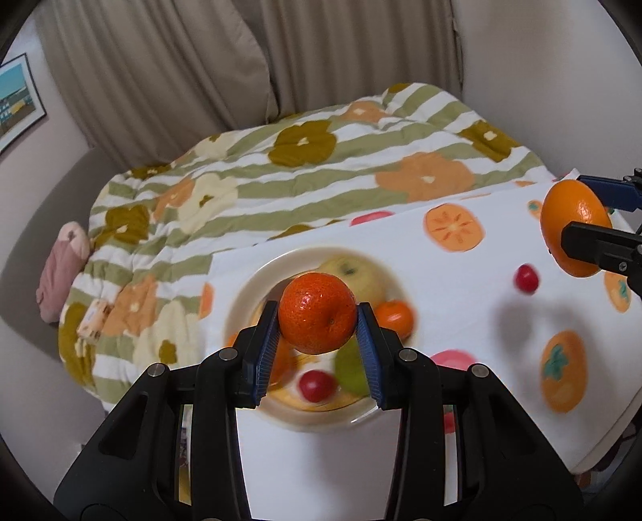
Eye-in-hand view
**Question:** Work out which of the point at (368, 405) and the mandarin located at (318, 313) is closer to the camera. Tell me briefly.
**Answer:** It looks like the mandarin located at (318, 313) is nearer.

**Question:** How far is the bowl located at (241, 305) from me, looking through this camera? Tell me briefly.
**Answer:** That's 26.2cm.

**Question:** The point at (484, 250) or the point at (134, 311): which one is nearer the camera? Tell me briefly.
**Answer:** Going with the point at (484, 250).

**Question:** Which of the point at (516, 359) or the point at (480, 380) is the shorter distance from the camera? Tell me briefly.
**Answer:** The point at (480, 380) sits closer.

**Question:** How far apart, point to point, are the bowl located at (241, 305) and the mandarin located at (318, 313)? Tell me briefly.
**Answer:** I'd say 18.6cm.

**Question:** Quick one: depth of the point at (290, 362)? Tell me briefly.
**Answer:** 20.9cm, roughly.

